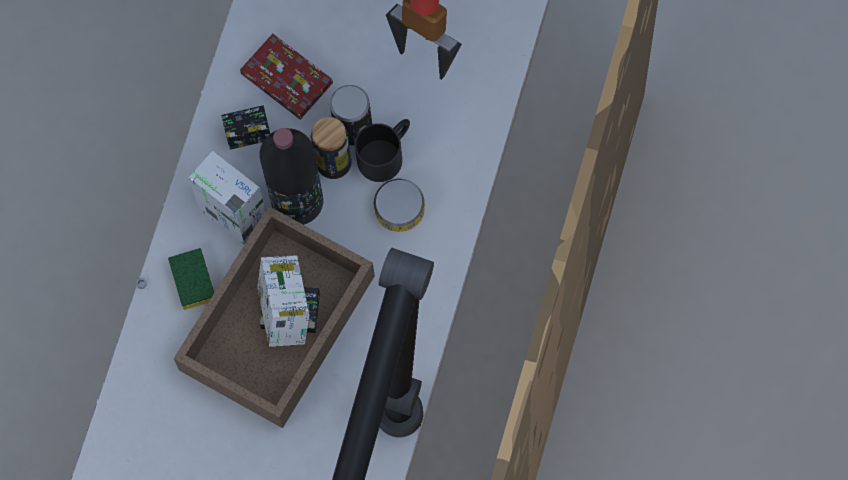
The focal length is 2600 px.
1. What's the distance to the sponge near (191, 278) from the camera position? (in m)
4.32 m
2. In this picture, how far from the camera is the jar near (331, 147)? (in m)
4.25 m
3. How far is the sponge near (191, 278) from the jar near (331, 147)? (in m)
0.32 m
4. For this image, determine the depth of the spot at pixel (383, 426). (in m)
4.22 m
5. Estimate how far from the lens the can near (399, 205) is. (in m)
4.34 m
